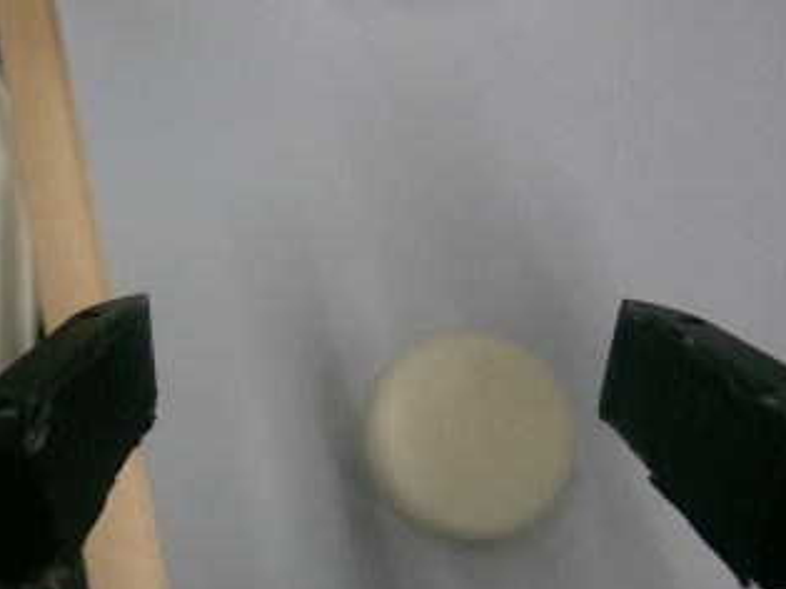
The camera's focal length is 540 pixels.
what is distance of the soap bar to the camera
~163 millimetres
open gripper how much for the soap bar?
~65 millimetres
